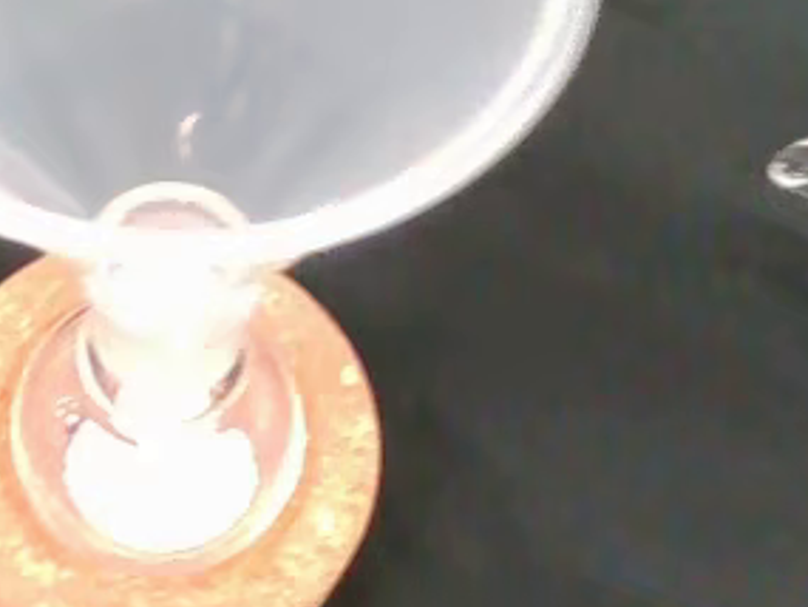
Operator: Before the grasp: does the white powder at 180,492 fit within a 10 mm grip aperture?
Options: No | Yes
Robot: No
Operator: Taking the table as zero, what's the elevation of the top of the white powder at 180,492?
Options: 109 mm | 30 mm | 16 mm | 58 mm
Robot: 30 mm
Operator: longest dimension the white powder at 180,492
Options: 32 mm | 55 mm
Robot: 32 mm
